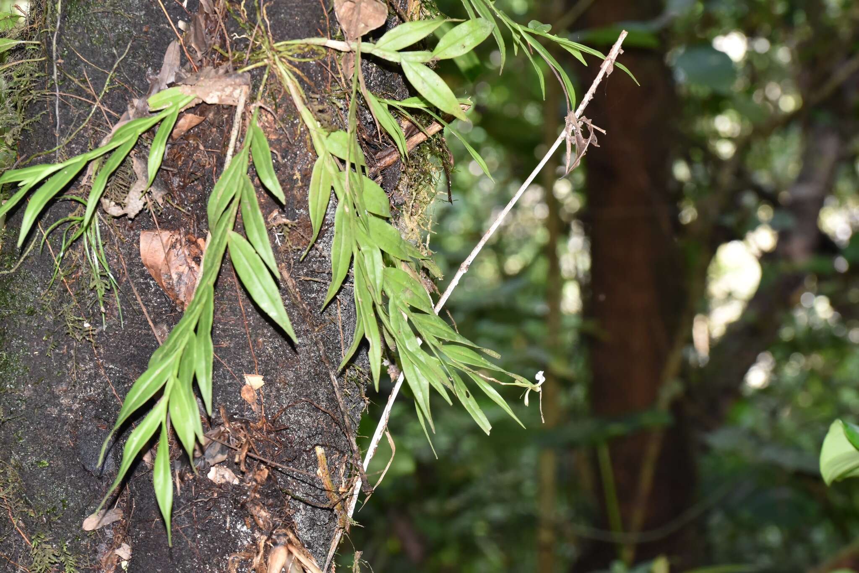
Along the camera's viewing axis, the plant debris at (173, 262) is 0.609m out.
The distance from the camera to the spot at pixel (198, 16) is 0.605m.
Along the camera's viewing axis, the spot at pixel (52, 308) is 0.618m out.
The depth at the spot at pixel (122, 131) is 0.582m.
